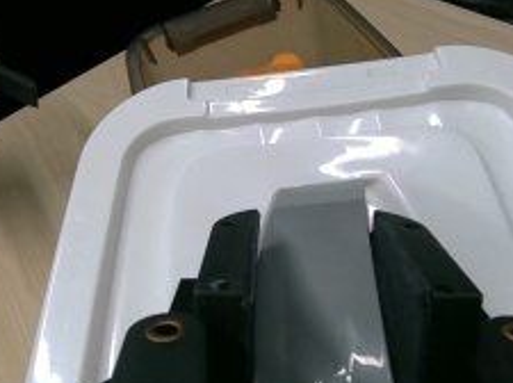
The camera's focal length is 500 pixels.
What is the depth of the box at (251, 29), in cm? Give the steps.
Actual span ≈ 17.6 cm
Opposite edges: (131, 46), (359, 14)
Span in pixels = √((359 − 131)² + (46 − 14)²) = 230 px
Distance from the camera = focal length × actual span ÷ span in pixels = 500 × 17.6 ÷ 230 = 38.3 cm
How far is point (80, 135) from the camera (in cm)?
55.2
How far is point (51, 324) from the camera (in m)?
0.119
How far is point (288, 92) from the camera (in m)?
0.173
